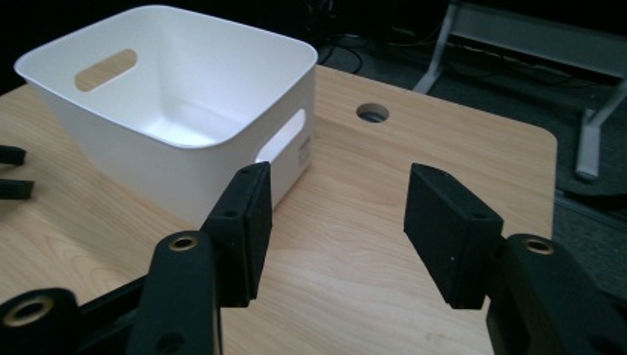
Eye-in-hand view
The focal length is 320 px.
[request] How far off is point (354,234) from whoever took this picture? (in m) Answer in JSON.
[reply] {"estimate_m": 0.347}
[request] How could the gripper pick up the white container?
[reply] Grip it by the thin rim or by the edge of one of its handle openings, then lift it gently.
[request] Give me the difference in range between point (229,74) and point (246,138), the first being farther. (in m) Answer in JSON.
[reply] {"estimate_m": 0.168}
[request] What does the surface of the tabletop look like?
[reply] It has a light brown wood-grain pattern.
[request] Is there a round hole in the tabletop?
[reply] Yes, there is.
[request] How far away from the viewer does the bin at (147,161) sit? (in m) Answer in JSON.
[reply] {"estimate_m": 0.272}
[request] i need the depth for point (462,312)
(in m) Answer in JSON.
[reply] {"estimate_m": 0.293}
